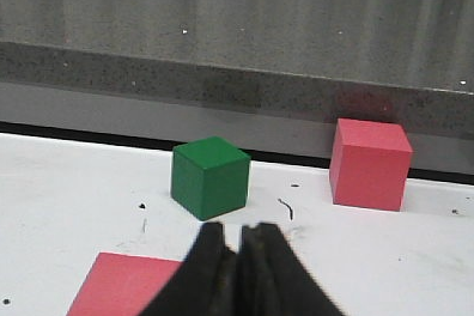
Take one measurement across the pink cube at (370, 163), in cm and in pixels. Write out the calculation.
Physical span ≈ 7.8 cm
Endpoints: (365, 206), (375, 123)
Span in pixels = √((375 − 365)² + (206 − 123)²) = 84 px
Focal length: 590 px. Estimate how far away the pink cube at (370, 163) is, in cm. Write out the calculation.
Distance from the camera = focal length × physical span / span in pixels = 590 × 7.8 / 84 = 54.8 cm
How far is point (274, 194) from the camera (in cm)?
53.2
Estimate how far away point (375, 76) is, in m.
0.573
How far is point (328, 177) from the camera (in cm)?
57.0
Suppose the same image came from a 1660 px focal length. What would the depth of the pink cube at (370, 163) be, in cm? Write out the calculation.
Distance from the camera = focal length × physical span / span in pixels = 1660 × 7.8 / 84 = 154.1 cm
